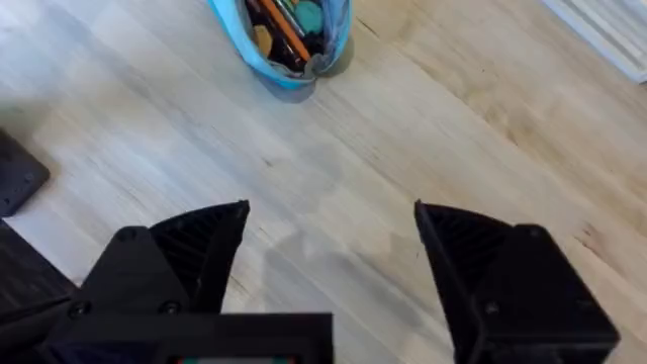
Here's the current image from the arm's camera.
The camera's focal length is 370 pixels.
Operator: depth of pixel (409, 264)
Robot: Around 42.8 cm.
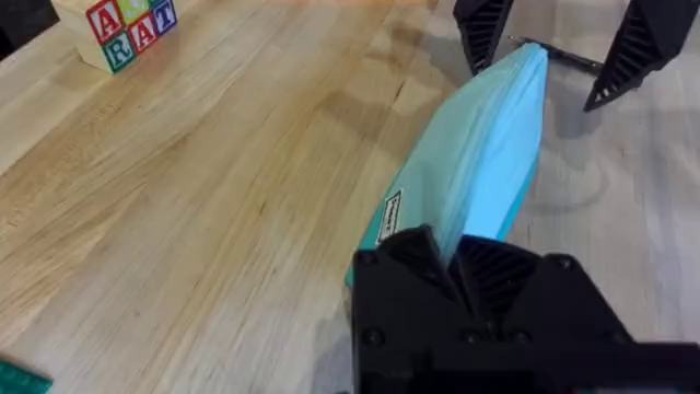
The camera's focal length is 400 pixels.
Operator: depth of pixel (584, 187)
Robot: Around 33.2 cm.
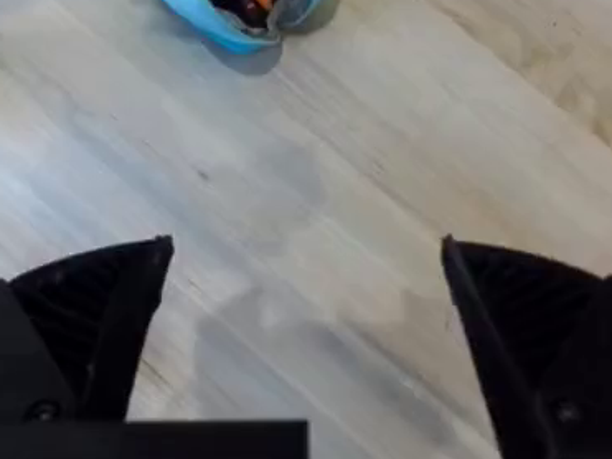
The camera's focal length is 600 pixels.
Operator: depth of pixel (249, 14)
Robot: Around 41.3 cm.
